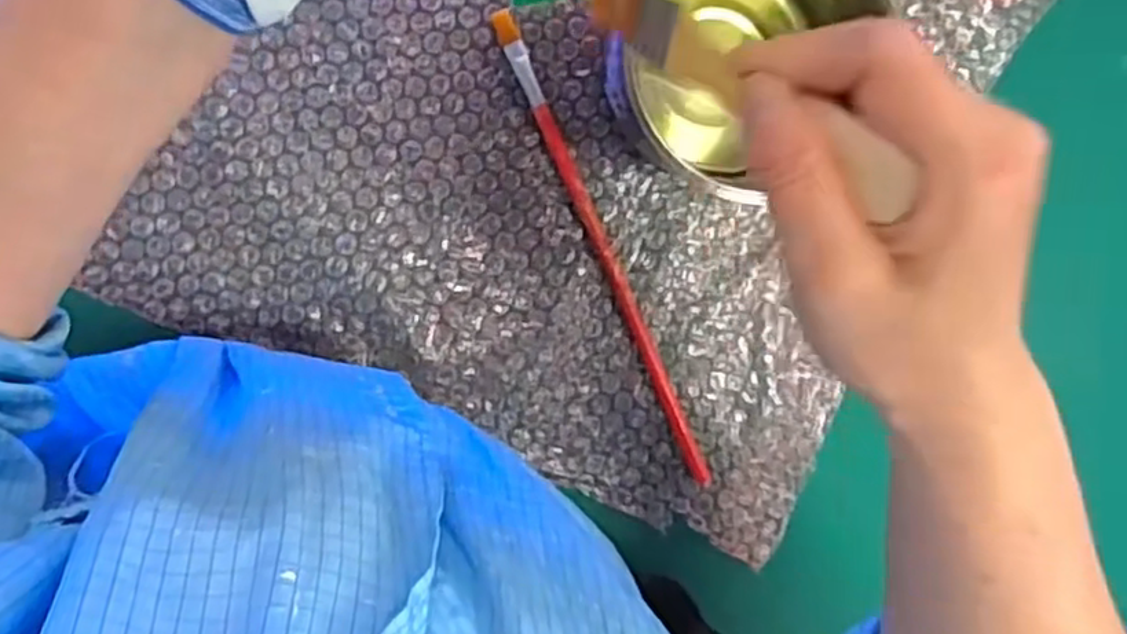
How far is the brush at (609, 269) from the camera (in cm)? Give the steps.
Edges: (498, 9), (705, 485)
True span across the view ~ 25.2 cm
Apparent span = sqrt((705 - 498)**2 + (485 - 9)**2) = 519 px
Focal length ~ 840 px
Depth = focal length * true span / apparent span = 840 * 25.2 / 519 = 40.8 cm
